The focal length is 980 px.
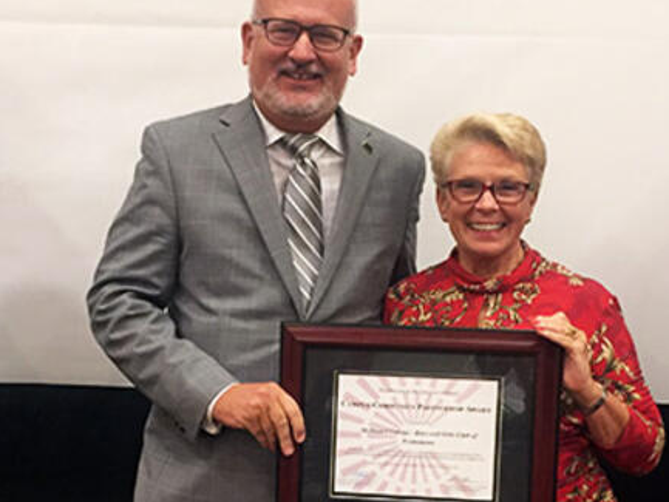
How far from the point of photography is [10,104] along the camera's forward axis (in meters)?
2.40

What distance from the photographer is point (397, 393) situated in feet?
4.73

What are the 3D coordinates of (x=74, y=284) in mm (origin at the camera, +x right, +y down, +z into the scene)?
(-642, 84, 2457)

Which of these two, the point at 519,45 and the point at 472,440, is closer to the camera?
the point at 472,440

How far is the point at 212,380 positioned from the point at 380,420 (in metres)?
0.30

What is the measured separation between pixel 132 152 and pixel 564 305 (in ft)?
3.98

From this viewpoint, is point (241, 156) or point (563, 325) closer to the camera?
point (563, 325)

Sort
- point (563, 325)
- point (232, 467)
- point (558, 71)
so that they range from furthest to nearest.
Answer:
point (558, 71)
point (232, 467)
point (563, 325)

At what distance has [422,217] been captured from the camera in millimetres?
2355

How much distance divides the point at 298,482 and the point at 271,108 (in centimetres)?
64

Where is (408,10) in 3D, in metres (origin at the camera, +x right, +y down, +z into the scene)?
(0.17, -0.56, 2.29)

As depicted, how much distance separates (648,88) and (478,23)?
42 centimetres

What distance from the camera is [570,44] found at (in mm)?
2266

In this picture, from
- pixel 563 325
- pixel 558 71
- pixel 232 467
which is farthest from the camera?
pixel 558 71

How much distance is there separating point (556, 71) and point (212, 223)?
1.01 m

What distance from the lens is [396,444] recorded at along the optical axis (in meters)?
1.44

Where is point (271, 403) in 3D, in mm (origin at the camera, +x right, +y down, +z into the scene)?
(-95, 229, 1476)

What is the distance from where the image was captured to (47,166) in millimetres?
2413

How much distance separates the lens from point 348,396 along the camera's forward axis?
1452 millimetres

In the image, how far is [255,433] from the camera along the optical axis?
1514 millimetres

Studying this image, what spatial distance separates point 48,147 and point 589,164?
130 centimetres

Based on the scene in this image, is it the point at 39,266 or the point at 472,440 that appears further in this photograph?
the point at 39,266

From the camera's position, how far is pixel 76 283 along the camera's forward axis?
2457 millimetres
